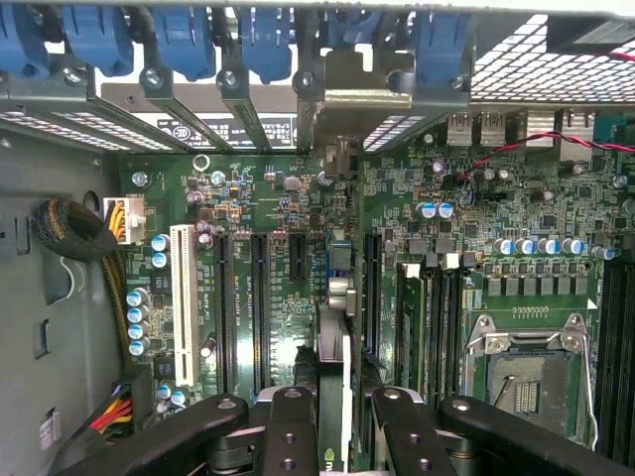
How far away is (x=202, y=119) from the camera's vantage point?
0.137m

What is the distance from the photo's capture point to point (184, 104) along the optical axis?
0.381ft

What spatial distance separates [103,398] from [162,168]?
0.407 feet

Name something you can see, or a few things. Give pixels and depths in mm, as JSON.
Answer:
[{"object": "blue latches", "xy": [259, 40], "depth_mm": 90}, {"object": "green motherboard", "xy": [299, 227], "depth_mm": 217}, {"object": "gpu", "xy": [335, 341], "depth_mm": 141}, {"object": "empty processor socket", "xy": [525, 366], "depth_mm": 229}]

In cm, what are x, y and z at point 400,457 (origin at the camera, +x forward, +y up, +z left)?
(7.7, -4.3, -1.7)

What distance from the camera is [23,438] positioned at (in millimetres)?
145

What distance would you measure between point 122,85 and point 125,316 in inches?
5.76

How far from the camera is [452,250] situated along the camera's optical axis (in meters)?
0.220

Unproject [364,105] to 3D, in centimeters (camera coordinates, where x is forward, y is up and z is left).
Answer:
(10.6, 3.7, -1.3)

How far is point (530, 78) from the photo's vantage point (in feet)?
0.478

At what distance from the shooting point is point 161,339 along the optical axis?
8.55 inches

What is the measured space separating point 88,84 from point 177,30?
0.033m

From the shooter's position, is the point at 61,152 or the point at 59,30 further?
the point at 61,152

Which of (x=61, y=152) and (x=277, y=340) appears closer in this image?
(x=61, y=152)

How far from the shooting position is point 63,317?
17.1 cm

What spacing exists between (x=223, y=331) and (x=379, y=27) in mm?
174

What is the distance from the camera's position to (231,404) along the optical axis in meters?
0.099

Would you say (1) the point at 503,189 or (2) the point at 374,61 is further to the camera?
(1) the point at 503,189
